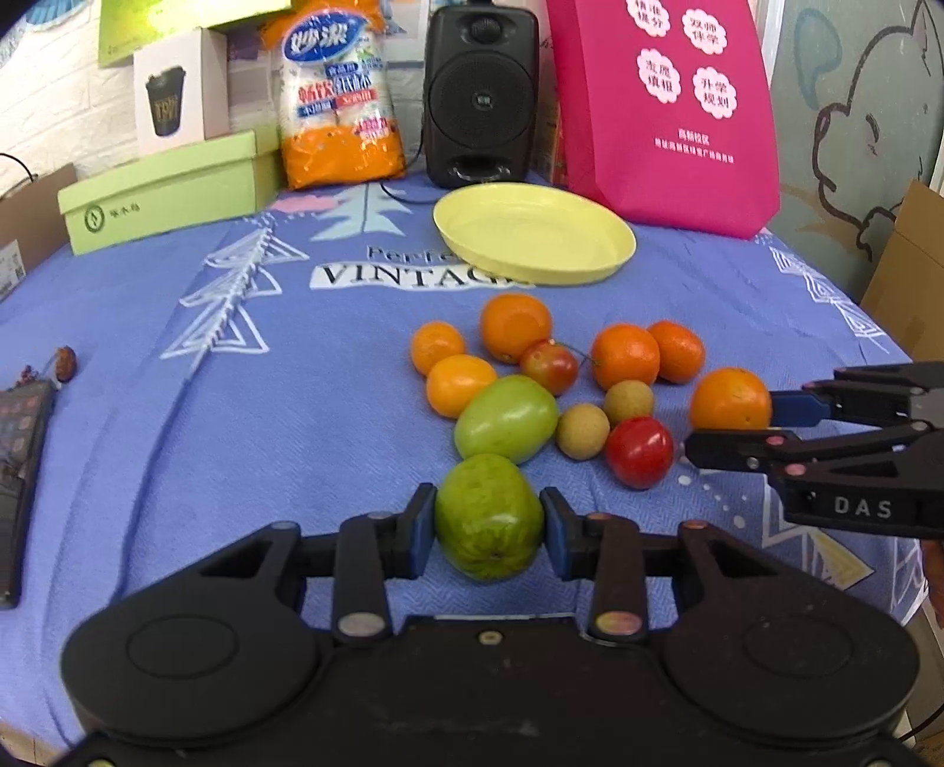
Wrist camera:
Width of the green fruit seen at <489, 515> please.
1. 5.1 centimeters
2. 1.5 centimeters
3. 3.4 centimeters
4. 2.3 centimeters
3.
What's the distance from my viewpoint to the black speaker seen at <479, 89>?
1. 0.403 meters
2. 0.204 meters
1.
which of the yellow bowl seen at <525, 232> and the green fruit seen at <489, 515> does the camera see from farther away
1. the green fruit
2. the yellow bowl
2.
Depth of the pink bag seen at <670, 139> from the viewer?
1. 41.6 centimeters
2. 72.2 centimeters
1.
